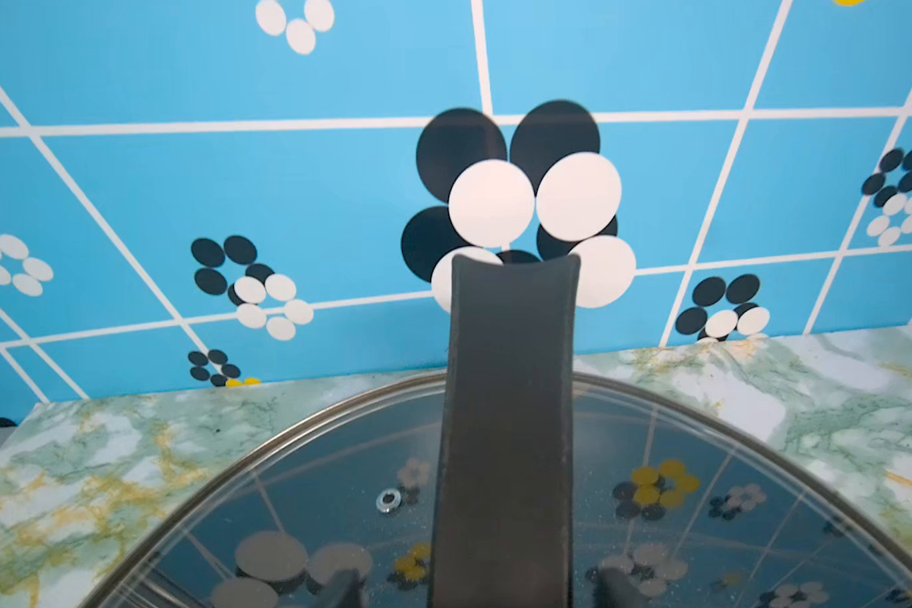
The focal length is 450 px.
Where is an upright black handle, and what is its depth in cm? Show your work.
Location: (506, 412)
Edges: (435, 508), (572, 510)
Span in the image = √((572 − 435)² + (510 − 508)²) = 137 px
True span ≈ 2.7 cm
Depth = focal length × true span ÷ span in the image = 450 × 2.7 ÷ 137 = 8.9 cm
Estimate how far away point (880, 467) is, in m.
0.28
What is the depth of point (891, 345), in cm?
35.5
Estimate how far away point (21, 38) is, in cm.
22.4
